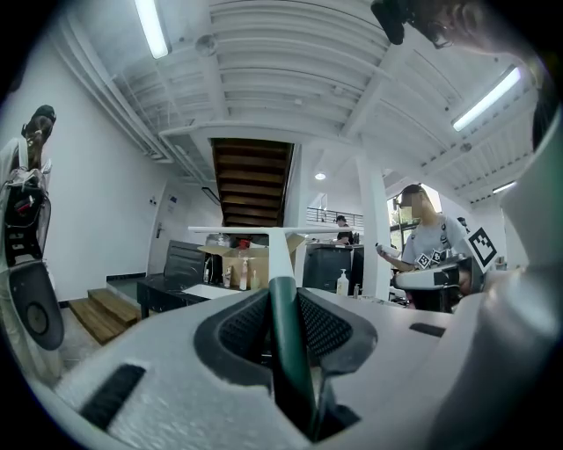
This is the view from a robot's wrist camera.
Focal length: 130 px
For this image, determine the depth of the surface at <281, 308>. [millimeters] 87
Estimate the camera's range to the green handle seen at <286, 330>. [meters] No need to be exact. 0.07
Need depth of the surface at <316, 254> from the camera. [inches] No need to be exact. 60
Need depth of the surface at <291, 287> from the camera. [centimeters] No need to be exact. 10
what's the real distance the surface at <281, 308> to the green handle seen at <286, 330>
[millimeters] 17
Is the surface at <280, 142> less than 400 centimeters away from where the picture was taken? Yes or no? yes
